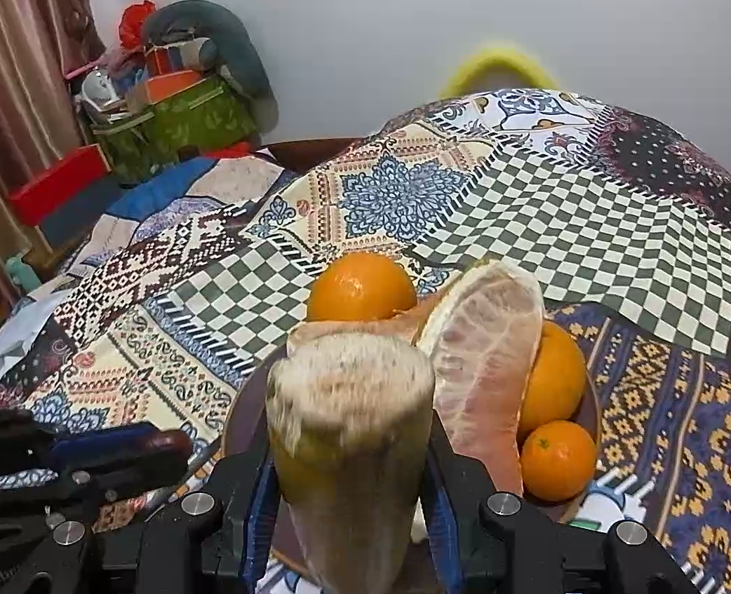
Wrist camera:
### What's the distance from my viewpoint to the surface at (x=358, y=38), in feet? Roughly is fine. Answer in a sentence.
The camera sees the surface at (x=358, y=38) at a depth of 4 feet.

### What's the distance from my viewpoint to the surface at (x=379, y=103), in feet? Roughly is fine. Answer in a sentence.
The camera sees the surface at (x=379, y=103) at a depth of 5 feet.

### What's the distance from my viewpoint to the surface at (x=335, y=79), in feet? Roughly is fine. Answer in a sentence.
The camera sees the surface at (x=335, y=79) at a depth of 5 feet.

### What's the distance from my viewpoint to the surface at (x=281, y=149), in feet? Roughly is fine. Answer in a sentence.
The camera sees the surface at (x=281, y=149) at a depth of 3 feet.

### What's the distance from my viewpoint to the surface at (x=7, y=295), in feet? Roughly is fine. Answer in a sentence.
The camera sees the surface at (x=7, y=295) at a depth of 4 feet.

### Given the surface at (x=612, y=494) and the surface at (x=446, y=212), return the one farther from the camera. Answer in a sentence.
Comparing the surface at (x=612, y=494) with the surface at (x=446, y=212), the object at greater depth is the surface at (x=446, y=212).

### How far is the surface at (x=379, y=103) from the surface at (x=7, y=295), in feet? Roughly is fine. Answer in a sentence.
The estimated distance from the surface at (x=7, y=295) to the surface at (x=379, y=103) is 5 feet.

